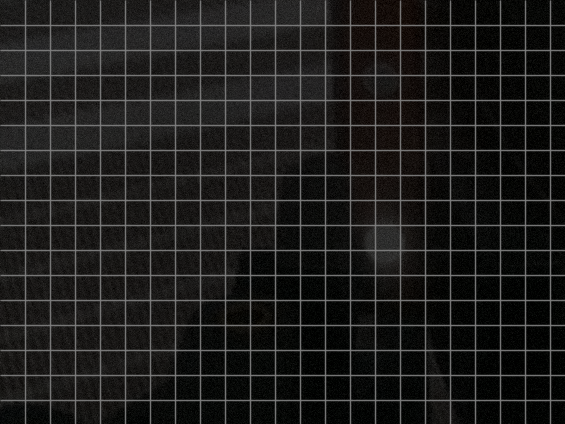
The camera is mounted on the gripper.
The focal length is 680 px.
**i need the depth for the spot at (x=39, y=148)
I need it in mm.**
161mm

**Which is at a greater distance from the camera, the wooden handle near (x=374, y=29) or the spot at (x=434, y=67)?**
the spot at (x=434, y=67)

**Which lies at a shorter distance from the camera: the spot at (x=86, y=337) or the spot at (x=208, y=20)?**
the spot at (x=86, y=337)

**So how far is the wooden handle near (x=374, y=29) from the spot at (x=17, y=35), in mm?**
104mm

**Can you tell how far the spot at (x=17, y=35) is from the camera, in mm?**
170mm

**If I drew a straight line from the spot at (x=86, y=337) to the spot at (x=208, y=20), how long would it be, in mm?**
88mm

